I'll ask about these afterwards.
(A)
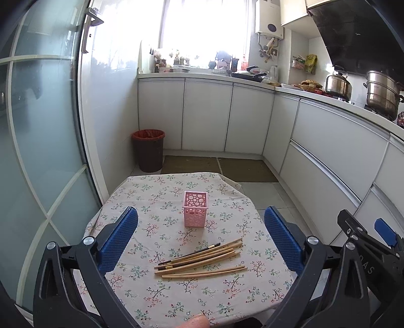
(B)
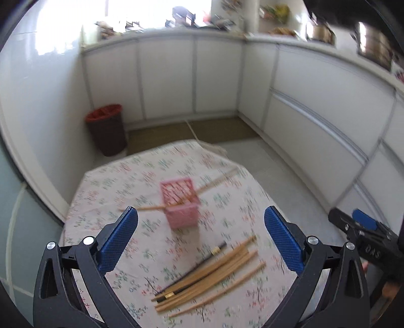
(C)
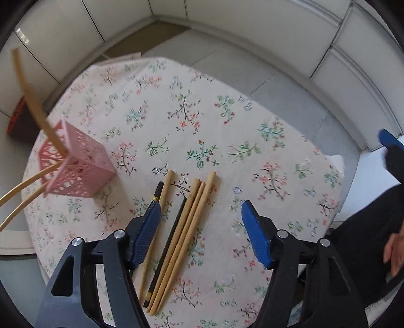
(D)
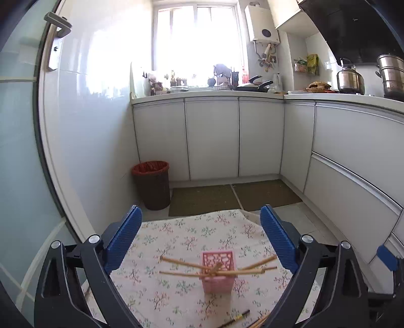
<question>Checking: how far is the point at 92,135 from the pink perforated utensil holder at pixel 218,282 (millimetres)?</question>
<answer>736</answer>
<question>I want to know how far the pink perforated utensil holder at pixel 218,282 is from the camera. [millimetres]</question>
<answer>256</answer>
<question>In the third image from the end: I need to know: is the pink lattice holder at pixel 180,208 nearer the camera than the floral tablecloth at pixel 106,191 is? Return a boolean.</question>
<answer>True</answer>
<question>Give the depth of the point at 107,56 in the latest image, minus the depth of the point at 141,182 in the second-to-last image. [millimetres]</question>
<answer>384</answer>
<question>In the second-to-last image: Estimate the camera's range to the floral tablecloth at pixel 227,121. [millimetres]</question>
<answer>225</answer>
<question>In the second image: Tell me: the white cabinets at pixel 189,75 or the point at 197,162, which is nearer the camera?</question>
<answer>point at 197,162</answer>
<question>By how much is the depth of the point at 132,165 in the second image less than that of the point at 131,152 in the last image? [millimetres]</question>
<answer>543</answer>
